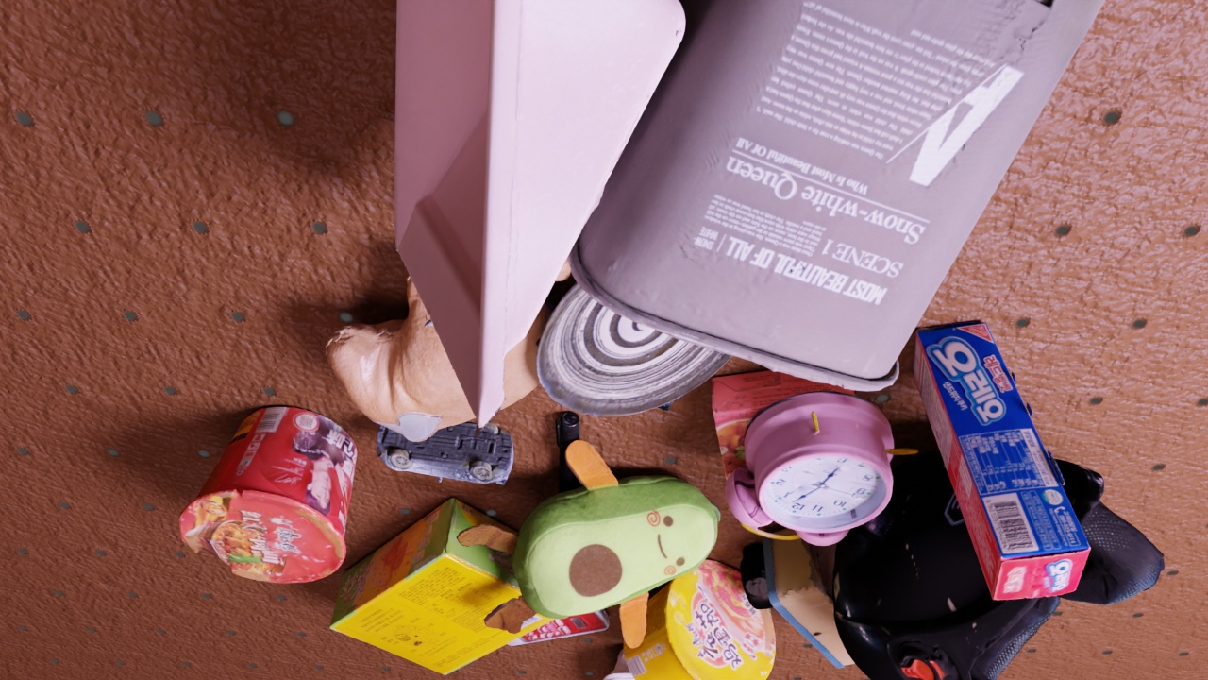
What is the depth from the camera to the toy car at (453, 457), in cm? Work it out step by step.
Edge pixels: (376, 449), (514, 455)
Real size parallel to the image plane ≈ 12.1 cm
Size in the image = √((514 − 376)² + (455 − 449)²) = 138 px
Focal length ≈ 870 px
Distance = focal length × real size ÷ size in the image = 870 × 12.1 ÷ 138 = 76.3 cm
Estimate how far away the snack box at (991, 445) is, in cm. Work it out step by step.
Edge pixels: (949, 324), (1049, 597)
Real size parallel to the image plane ≈ 20.8 cm
Size in the image = √((1049 − 949)² + (597 − 324)²) = 291 px
Distance = focal length × real size ÷ size in the image = 870 × 20.8 ÷ 291 = 62.2 cm
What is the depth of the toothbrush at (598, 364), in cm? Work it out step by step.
Edge pixels: (540, 341), (675, 341)
Real size parallel to the image plane ≈ 10.8 cm
Size in the image = 675 − 540 = 135 px
Distance = focal length × real size ÷ size in the image = 870 × 10.8 ÷ 135 = 69.6 cm
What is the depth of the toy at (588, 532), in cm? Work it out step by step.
Edge pixels: (457, 537), (718, 537)
Real size parallel to the image plane ≈ 24.1 cm
Size in the image = 718 − 457 = 261 px
Distance = focal length × real size ÷ size in the image = 870 × 24.1 ÷ 261 = 80.3 cm
